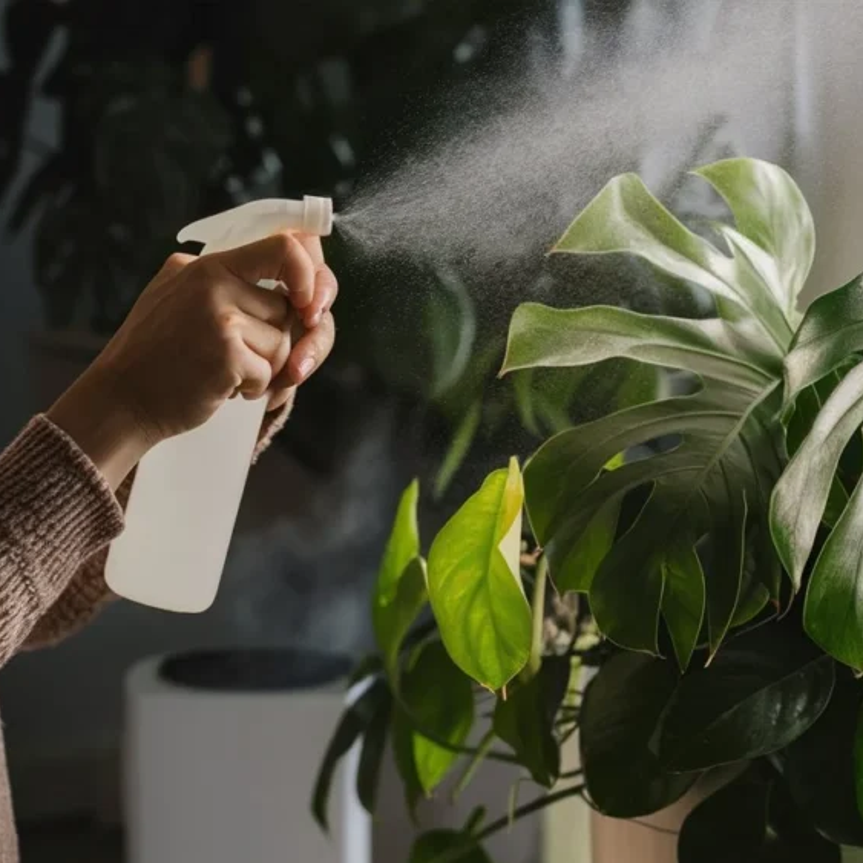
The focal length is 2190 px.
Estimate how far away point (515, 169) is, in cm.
128.3
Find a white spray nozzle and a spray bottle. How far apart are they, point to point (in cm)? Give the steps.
White spray nozzle: at (261, 223), depth: about 111.8 cm
Spray bottle: at (201, 454), depth: about 117.2 cm
Offset across the image: about 12.6 cm
Depth offset = 117.2 - 111.8 = 5.4 cm
Straight-line distance = sqrt(offset across the image^2 + depth offset^2) = sqrt(12.6^2 + 5.4^2) = 13.7 cm
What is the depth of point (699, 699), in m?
1.119
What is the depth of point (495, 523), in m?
1.164
